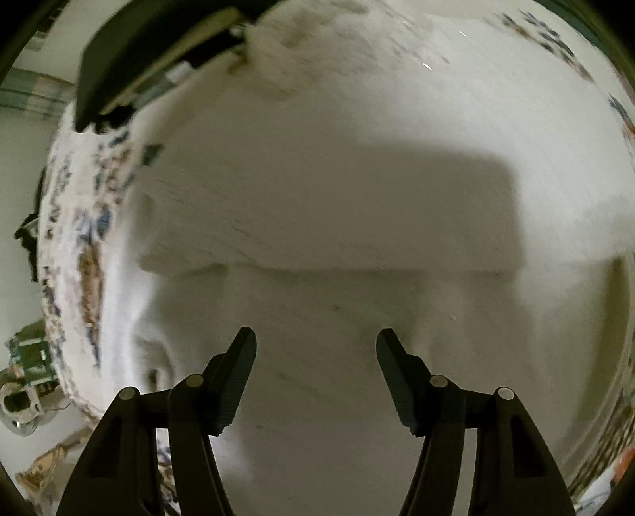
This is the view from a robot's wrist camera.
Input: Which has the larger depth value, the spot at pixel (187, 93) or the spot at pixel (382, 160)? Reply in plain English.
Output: Seen from the camera, of the spot at pixel (187, 93) and the spot at pixel (382, 160) the further one is the spot at pixel (187, 93).
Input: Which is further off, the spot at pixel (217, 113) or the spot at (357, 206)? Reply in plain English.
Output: Between the spot at pixel (217, 113) and the spot at (357, 206), the greater distance from the camera belongs to the spot at pixel (217, 113).
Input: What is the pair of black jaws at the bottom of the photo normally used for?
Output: They are normally used for gripping and picking up objects.
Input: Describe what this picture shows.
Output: A black two-fingered gripper is held over white fabric lying on a surface with a floral pattern, with another dark device at the top left and some clutter at the left edge.
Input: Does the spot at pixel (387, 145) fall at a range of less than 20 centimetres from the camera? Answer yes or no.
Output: yes
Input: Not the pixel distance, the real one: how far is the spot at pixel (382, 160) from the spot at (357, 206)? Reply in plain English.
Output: A string stretched from the spot at pixel (382, 160) to the spot at (357, 206) would measure 3.3 centimetres.
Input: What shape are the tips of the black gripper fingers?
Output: The finger tips taper to narrow, slanted points.
